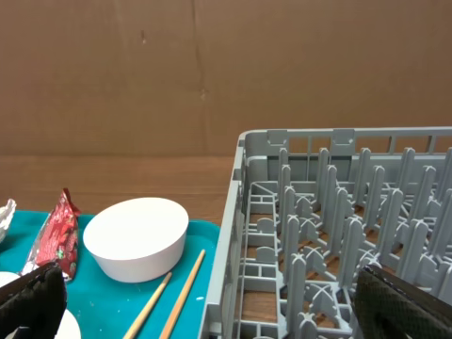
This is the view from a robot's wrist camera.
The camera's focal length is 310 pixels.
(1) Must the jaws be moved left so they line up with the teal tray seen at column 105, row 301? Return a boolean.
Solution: True
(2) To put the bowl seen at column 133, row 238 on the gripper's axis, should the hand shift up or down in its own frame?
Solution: Down
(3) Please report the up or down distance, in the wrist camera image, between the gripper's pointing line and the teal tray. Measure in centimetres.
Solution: Down by 18.4 centimeters
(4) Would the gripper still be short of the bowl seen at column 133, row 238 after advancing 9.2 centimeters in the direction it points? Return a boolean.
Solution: True
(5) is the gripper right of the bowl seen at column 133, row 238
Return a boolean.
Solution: True
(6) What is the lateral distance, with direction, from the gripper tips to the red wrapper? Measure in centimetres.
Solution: Left by 17.6 centimeters
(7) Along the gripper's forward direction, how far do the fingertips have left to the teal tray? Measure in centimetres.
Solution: About 15.5 centimeters
